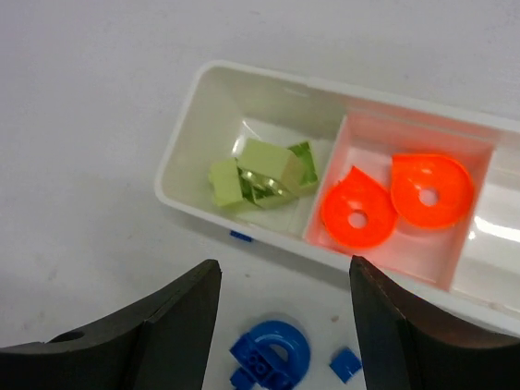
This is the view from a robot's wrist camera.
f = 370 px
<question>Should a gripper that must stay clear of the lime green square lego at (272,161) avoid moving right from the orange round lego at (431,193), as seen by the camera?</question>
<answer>No</answer>
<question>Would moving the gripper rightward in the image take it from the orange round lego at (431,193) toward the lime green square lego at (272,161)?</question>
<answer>No</answer>
